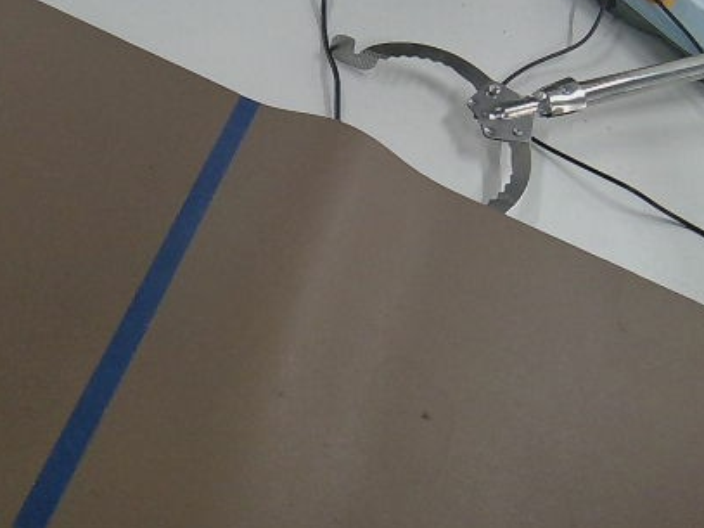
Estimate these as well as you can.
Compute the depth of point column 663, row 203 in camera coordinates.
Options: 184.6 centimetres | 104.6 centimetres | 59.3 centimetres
59.3 centimetres
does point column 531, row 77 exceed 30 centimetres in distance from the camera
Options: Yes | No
Yes
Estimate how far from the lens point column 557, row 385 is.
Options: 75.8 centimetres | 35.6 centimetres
35.6 centimetres
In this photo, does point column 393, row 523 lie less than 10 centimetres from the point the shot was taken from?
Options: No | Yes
No
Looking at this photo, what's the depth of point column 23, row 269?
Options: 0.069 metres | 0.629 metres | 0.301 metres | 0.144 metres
0.301 metres
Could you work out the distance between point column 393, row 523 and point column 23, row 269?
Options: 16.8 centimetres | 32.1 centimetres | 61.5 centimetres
16.8 centimetres
